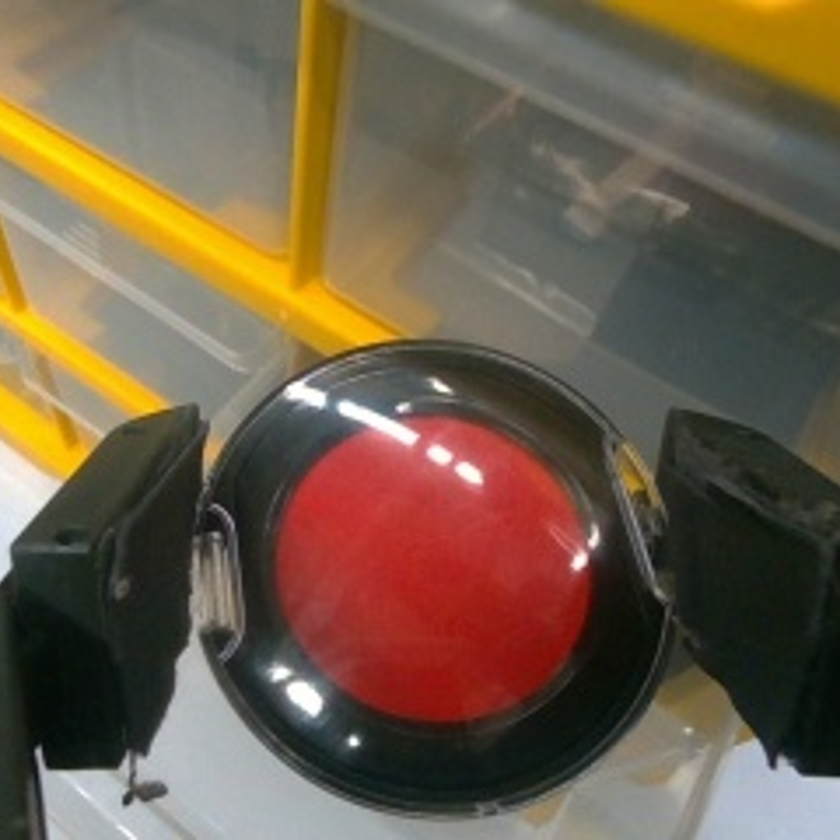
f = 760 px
Give me the range from the camera to the red disc near (432, 544). (in cm) Roughly is fine. Tell me briefly.
Answer:
I'd estimate 8 cm.
Is the red disc near (432, 544) more than 6 cm in width? (yes/no)
Answer:
No.
